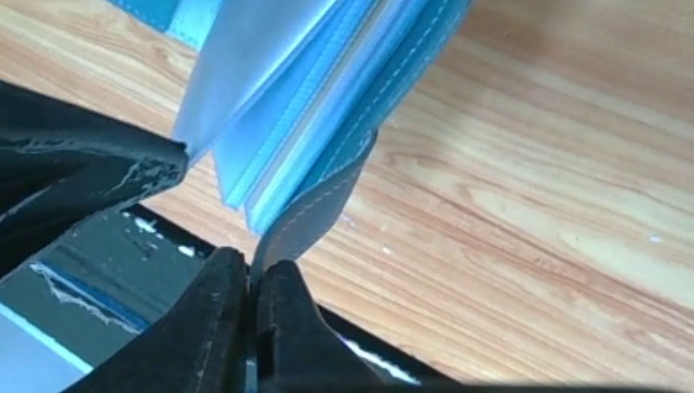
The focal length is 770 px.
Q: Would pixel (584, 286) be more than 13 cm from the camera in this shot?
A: Yes.
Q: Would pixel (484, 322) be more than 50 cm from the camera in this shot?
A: No.
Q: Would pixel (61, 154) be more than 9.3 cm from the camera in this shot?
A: Yes.
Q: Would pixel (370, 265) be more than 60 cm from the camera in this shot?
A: No.
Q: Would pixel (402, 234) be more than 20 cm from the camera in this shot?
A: Yes.
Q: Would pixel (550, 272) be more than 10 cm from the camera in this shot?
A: Yes.
